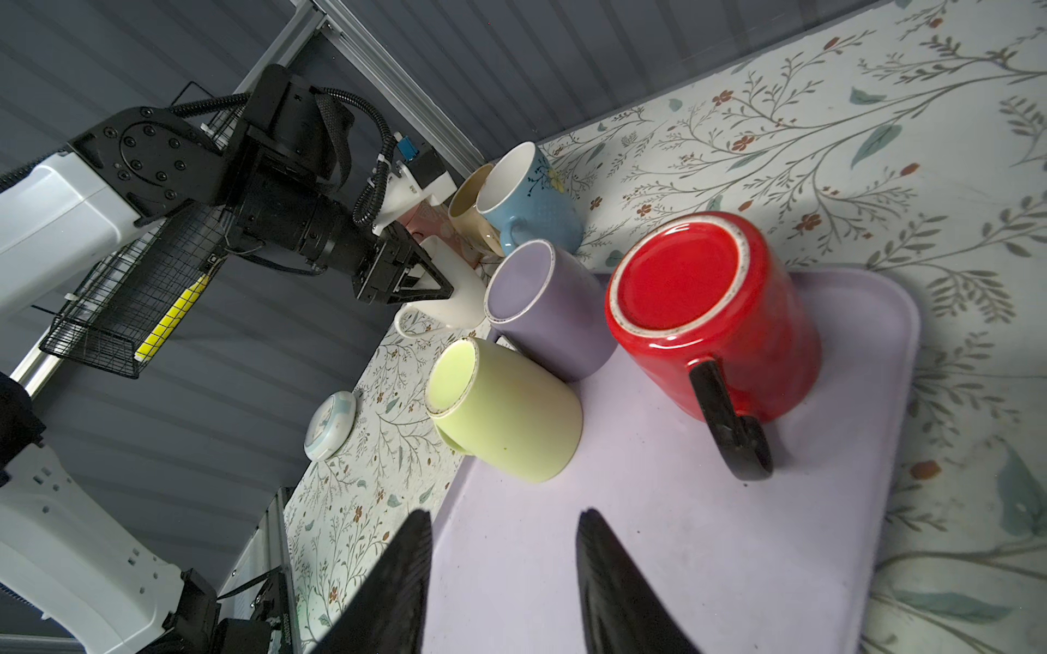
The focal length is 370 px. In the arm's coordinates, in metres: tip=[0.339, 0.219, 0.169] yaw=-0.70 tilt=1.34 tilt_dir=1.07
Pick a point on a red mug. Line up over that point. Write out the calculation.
Red mug: at (708, 316)
Going straight down, the gripper lands at: (713, 615)
Gap right in the image ≈ 0.063 m
Gap up in the image ≈ 0.083 m
Image right, in the arm's axes = (cos(yaw), sin(yaw)) = (cos(-0.70), sin(-0.70)) = (0.765, -0.644)
Image up, in the arm's axes = (-sin(yaw), cos(yaw)) = (0.644, 0.765)
Move = gap right × image right + gap up × image up = 0.063 × (0.765, -0.644) + 0.083 × (0.644, 0.765) = (0.102, 0.023) m
Goal = tip + move = (0.339, 0.219) + (0.102, 0.023) = (0.441, 0.242) m
Length of the move = √(0.102² + 0.023²) = 0.105 m
Already lined up (within 0.02 m)? 0.105 ≥ 0.02, so no
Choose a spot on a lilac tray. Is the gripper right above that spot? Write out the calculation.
Lilac tray: at (679, 565)
Going straight down, the gripper lands at: (713, 615)
Gap right in the image ≈ -0.009 m
Gap up in the image ≈ 0.022 m
Image right, in the arm's axes = (cos(yaw), sin(yaw)) = (cos(-0.70), sin(-0.70)) = (0.765, -0.644)
Image up, in the arm's axes = (-sin(yaw), cos(yaw)) = (0.644, 0.765)
Move = gap right × image right + gap up × image up = -0.009 × (0.765, -0.644) + 0.022 × (0.644, 0.765) = (0.007, 0.023) m
Goal = tip + move = (0.339, 0.219) + (0.007, 0.023) = (0.346, 0.242) m
Length of the move = √(0.007² + 0.023²) = 0.024 m
Lined up (within 0.02 m)? 0.024 ≥ 0.02, so no
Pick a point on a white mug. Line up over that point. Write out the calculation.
White mug: at (469, 303)
Going straight down, the gripper lands at: (713, 615)
Gap right in the image ≈ -0.159 m
Gap up in the image ≈ 0.302 m
Image right, in the arm's axes = (cos(yaw), sin(yaw)) = (cos(-0.70), sin(-0.70)) = (0.765, -0.644)
Image up, in the arm's axes = (-sin(yaw), cos(yaw)) = (0.644, 0.765)
Move = gap right × image right + gap up × image up = -0.159 × (0.765, -0.644) + 0.302 × (0.644, 0.765) = (0.073, 0.333) m
Goal = tip + move = (0.339, 0.219) + (0.073, 0.333) = (0.412, 0.552) m
Length of the move = √(0.073² + 0.333²) = 0.341 m
Already lined up (within 0.02 m)? 0.341 ≥ 0.02, so no
